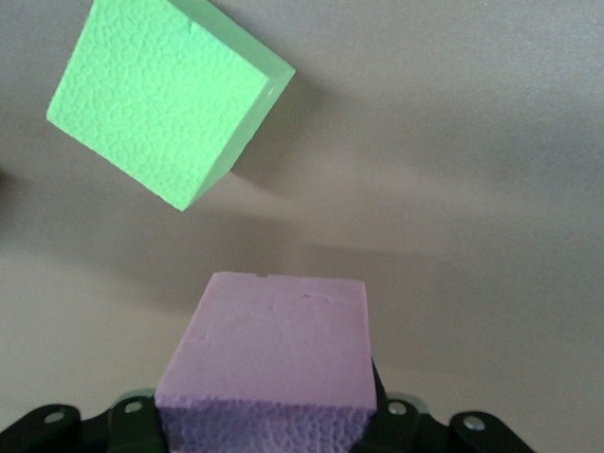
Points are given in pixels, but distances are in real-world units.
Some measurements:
need distance point <538, 431> to point <588, 219>

approximately 15.0 centimeters

If you measured straight from point <524, 268> to point <401, 324> with a ruler, what would you get?

approximately 7.3 centimeters

Looking at this photo, is point <308, 32> or point <312, 432> farther from where the picture was taken?

point <308, 32>

Which is the more faraway one, point <43, 195> or point <538, 431>?

point <538, 431>

please estimate depth for point <588, 219>

approximately 20.2 centimeters

How far from the camera would you say point <401, 324> is?

approximately 23.9 centimeters

